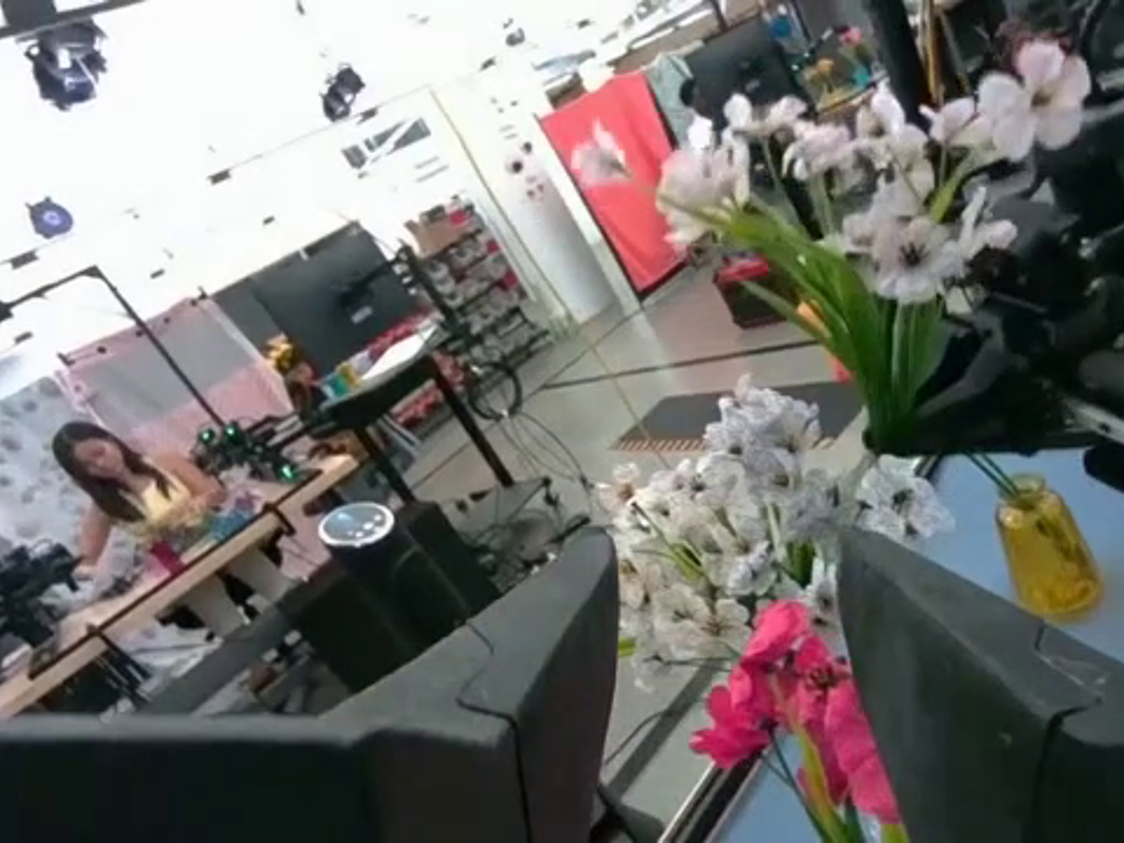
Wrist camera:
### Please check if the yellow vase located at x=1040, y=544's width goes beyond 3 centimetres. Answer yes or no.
yes

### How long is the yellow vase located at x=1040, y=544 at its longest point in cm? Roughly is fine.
Maybe 11 centimetres.

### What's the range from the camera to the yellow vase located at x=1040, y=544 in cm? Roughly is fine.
59 centimetres or so.

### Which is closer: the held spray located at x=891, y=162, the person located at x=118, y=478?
The held spray is closer.

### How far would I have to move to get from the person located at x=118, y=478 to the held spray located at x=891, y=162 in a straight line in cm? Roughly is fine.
Approximately 304 centimetres.

